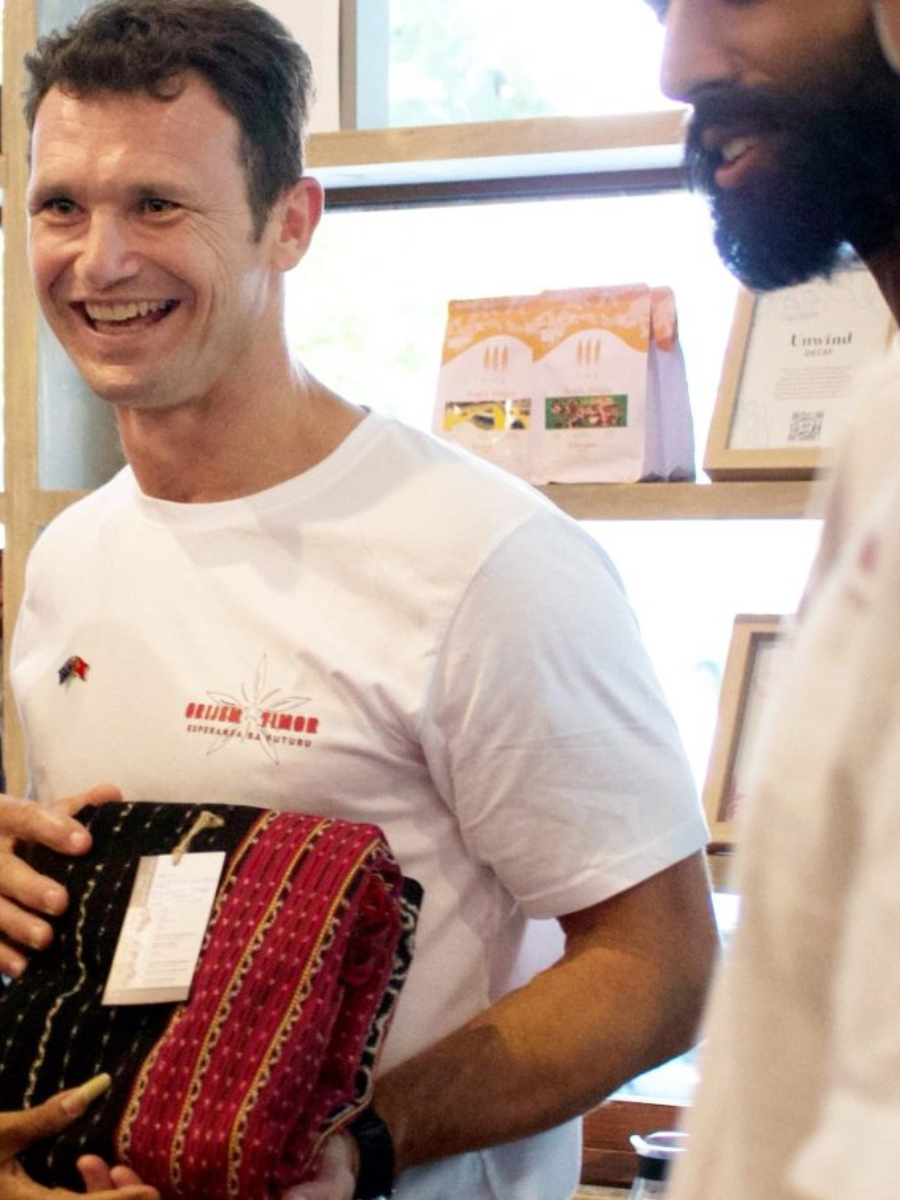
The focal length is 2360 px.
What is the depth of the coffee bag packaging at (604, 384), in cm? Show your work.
Edges: (610, 288), (610, 483)
Physical size ≈ 23.9 cm
Apparent size = 483 − 288 = 195 px
Distance from the camera = focal length × physical size / apparent size = 2360 × 23.9 / 195 = 289.3 cm
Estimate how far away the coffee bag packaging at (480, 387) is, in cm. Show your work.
Edges: (520, 296), (515, 474)
Physical size ≈ 22.5 cm
Apparent size = √((520 − 515)² + (474 − 296)²) = 178 px
Distance from the camera = focal length × physical size / apparent size = 2360 × 22.5 / 178 = 298.3 cm
